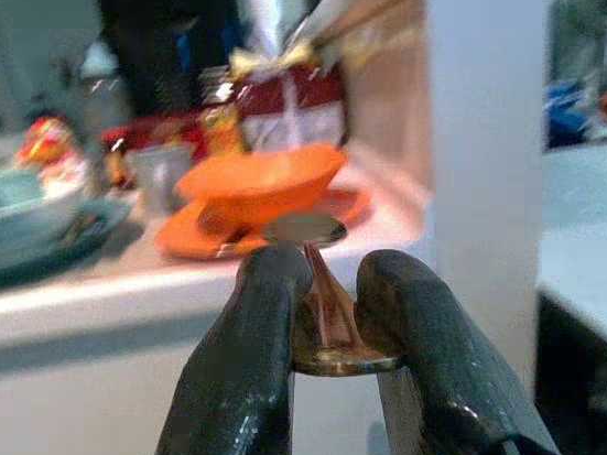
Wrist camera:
point (490,177) depth estimate - 369 mm.
point (245,262) camera distance - 87 mm.
point (331,368) z-depth - 74 mm.
point (476,264) distance from viewpoint - 394 mm.
